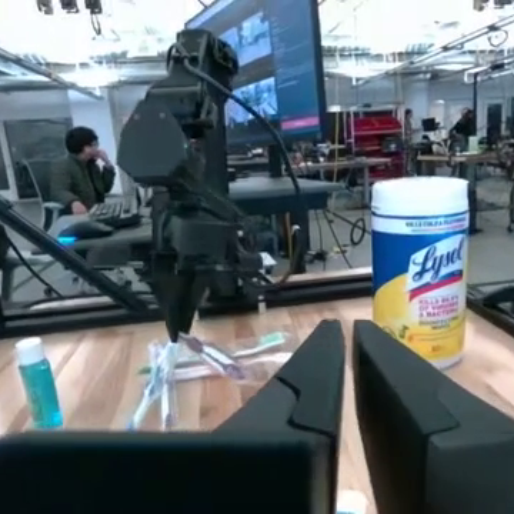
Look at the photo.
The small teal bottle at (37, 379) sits 17.8in from the camera.
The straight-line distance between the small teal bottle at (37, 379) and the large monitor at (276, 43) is 37.7in.
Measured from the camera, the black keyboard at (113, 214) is 48.8in away.
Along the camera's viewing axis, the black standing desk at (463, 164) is 218.8in out.
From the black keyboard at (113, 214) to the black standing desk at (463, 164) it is 199.2in.
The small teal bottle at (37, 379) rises 3.5in from the work surface.
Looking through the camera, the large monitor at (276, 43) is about 44.5in away.
